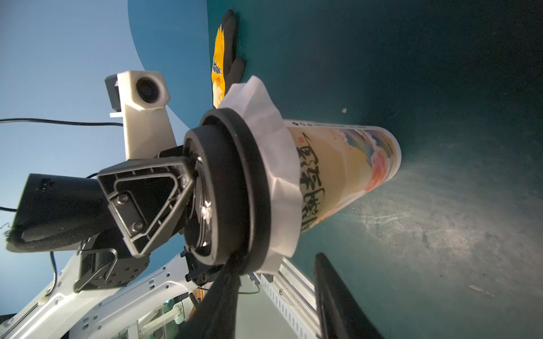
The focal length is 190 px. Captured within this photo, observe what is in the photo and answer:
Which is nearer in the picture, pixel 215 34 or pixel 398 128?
pixel 398 128

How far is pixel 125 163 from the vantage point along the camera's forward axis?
136 millimetres

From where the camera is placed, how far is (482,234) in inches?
5.90

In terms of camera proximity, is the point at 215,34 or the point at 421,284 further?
the point at 215,34

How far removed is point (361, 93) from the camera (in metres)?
0.217

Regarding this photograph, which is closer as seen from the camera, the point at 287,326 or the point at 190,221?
the point at 190,221

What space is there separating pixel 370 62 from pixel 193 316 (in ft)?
0.808

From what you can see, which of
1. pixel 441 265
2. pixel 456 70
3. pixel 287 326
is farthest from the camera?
pixel 287 326

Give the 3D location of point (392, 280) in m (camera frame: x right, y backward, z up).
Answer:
(0.134, -0.209, -0.119)

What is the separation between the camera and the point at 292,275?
35.2cm

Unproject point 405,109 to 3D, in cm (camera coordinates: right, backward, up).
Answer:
(13.0, -18.3, 5.0)

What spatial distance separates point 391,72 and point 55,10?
706mm

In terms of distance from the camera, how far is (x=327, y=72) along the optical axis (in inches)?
9.81

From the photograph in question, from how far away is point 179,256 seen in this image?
396 mm

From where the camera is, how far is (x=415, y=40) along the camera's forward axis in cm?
17.2

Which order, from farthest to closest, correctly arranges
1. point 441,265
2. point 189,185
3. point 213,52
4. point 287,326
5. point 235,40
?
point 213,52 > point 235,40 > point 287,326 > point 441,265 > point 189,185

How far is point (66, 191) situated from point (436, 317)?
0.367m

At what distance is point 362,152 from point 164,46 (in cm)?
63.2

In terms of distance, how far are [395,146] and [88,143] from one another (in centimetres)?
70.2

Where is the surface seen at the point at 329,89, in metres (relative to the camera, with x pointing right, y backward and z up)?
(0.077, -0.249, 0.092)

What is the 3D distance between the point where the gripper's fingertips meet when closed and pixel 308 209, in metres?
0.034

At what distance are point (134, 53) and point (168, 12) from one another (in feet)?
0.475

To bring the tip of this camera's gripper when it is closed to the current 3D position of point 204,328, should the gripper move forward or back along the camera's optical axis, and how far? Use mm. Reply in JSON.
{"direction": "back", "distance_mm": 36}

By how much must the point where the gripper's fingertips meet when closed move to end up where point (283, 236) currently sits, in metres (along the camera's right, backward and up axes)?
(0.001, 0.002, 0.019)

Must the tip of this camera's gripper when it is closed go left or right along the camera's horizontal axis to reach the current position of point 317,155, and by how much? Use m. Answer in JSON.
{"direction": "right", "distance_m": 0.022}

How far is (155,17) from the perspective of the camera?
52.1 cm

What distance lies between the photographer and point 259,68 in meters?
0.372
